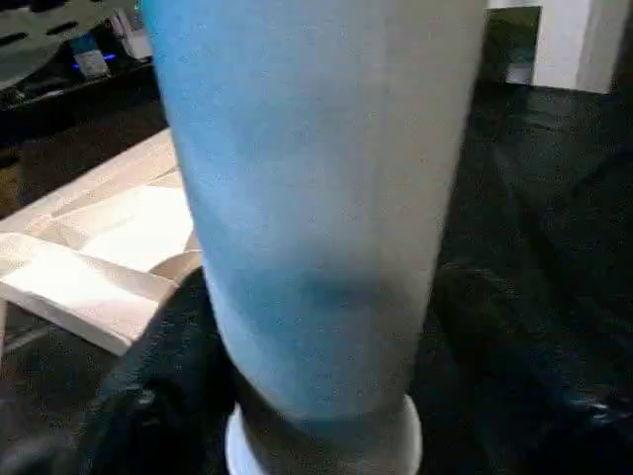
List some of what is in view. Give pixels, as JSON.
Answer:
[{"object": "leg", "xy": [316, 198]}]

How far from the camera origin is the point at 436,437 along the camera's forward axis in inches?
8.36

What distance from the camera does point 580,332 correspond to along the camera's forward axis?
0.25 m
